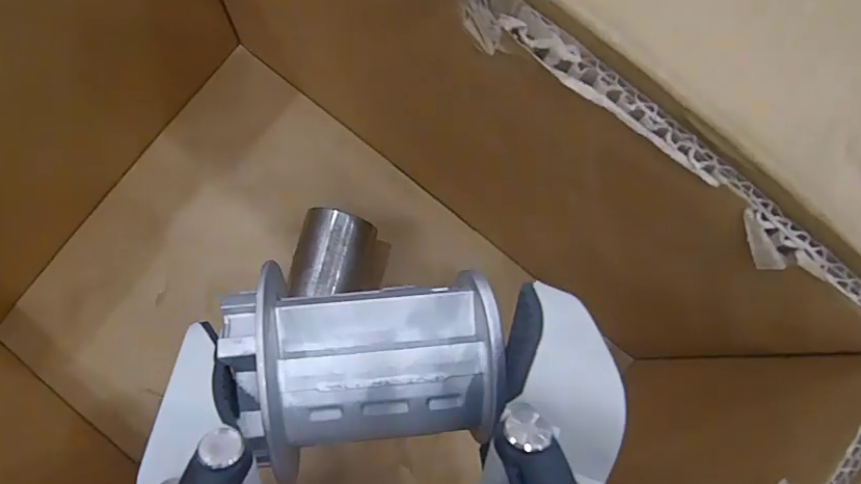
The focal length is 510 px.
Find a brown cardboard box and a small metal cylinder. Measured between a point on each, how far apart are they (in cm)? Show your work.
Brown cardboard box: pixel (124, 87), depth ≈ 23.3 cm
Small metal cylinder: pixel (331, 263), depth ≈ 24.6 cm
Difference in the image plane ≈ 12.8 cm
Depth difference = 24.6 − 23.3 = 1.3 cm
Straight-line distance = √(difference in the image plane² + depth difference²) = √(12.8² + 1.3²) = 12.9 cm
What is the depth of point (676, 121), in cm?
12.7
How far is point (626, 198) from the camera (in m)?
0.159
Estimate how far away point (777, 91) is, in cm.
12.3
